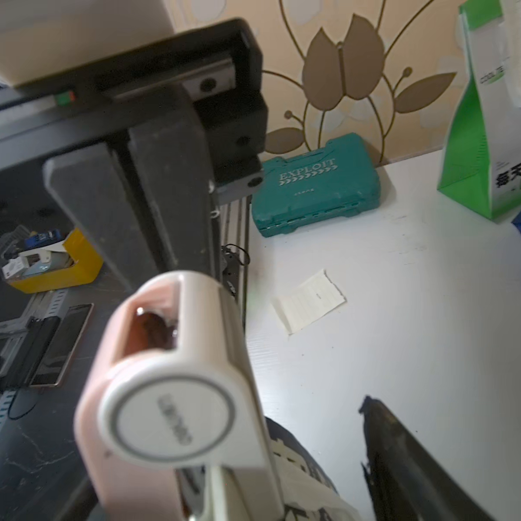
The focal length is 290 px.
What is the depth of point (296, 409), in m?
0.387
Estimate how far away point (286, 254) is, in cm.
55.3
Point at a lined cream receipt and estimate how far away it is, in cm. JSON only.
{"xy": [298, 308], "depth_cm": 47.6}
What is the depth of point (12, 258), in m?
0.752
